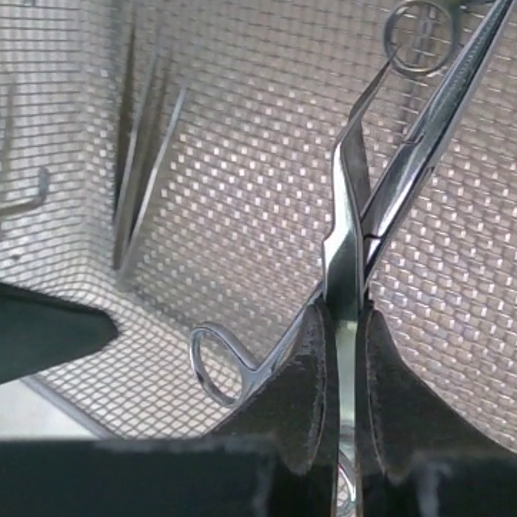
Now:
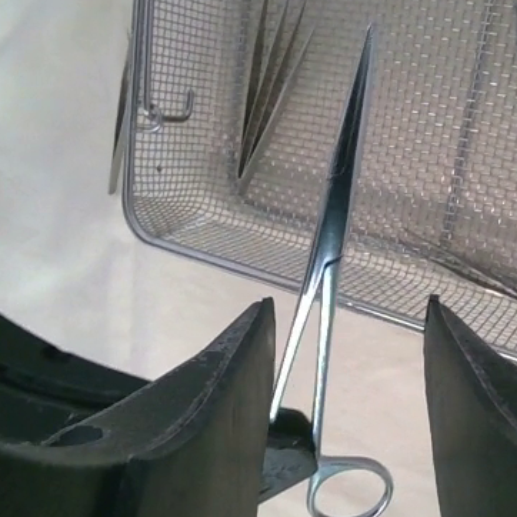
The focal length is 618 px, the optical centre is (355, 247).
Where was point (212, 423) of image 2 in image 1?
on the gripper
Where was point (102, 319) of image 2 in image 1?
hidden
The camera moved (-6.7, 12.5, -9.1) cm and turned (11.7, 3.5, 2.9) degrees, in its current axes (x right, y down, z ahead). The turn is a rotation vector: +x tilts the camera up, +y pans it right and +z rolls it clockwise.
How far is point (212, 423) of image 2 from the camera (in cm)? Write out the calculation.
Match in image 1: it moves with the camera, so can't triangulate
Estimated depth ≈ 7.9 cm
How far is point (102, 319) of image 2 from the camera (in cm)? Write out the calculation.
Match in image 1: hidden, so can't triangulate
Estimated depth ≈ 48.3 cm
